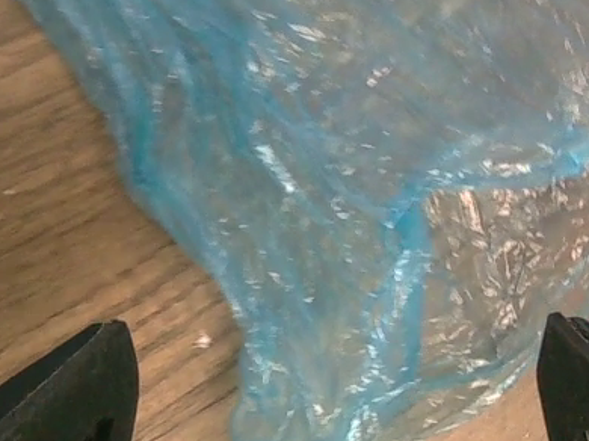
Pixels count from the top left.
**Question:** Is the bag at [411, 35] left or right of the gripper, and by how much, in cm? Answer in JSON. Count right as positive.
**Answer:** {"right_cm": 3.5}

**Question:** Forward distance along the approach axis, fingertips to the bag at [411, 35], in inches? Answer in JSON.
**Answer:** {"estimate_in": 8.1}

